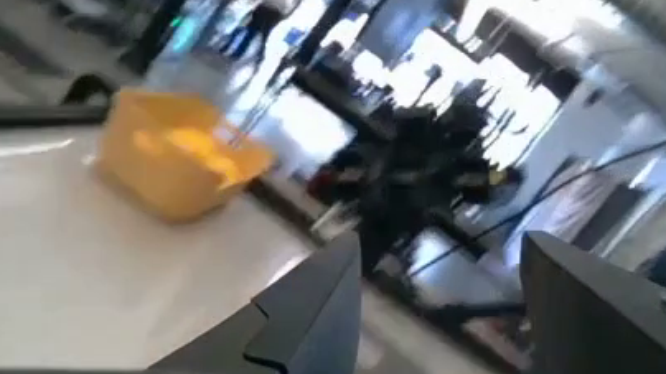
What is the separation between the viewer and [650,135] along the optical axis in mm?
4274

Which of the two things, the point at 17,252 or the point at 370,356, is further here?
the point at 370,356

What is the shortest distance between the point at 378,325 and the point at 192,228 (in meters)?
0.247

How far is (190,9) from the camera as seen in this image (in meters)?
4.509

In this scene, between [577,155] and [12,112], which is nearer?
[12,112]

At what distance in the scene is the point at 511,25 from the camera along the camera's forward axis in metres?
4.318

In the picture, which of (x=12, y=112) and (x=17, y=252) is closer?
(x=17, y=252)

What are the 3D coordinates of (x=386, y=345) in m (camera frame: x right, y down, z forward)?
(0.045, 0.130, 0.440)

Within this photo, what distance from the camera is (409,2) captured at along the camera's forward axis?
154.8 centimetres

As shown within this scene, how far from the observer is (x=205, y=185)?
1.861 ft

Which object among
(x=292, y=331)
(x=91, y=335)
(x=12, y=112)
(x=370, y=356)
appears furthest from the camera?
(x=12, y=112)

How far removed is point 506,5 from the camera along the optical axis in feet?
14.034

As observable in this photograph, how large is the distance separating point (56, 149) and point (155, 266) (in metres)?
0.179

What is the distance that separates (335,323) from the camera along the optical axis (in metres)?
0.082

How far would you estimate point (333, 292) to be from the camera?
80 millimetres

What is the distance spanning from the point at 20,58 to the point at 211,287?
3.458m

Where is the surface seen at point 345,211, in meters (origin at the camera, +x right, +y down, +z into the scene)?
(0.023, 0.041, 0.895)

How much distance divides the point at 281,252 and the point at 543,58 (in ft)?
13.963

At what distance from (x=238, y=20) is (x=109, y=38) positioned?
1.129 metres

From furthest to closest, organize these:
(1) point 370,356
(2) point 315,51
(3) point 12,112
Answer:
(2) point 315,51
(3) point 12,112
(1) point 370,356

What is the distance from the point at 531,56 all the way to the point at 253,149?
4.149 m

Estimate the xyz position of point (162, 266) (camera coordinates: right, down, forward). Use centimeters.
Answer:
(-15.0, 7.0, 49.6)

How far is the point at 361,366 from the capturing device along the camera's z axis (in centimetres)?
44.3
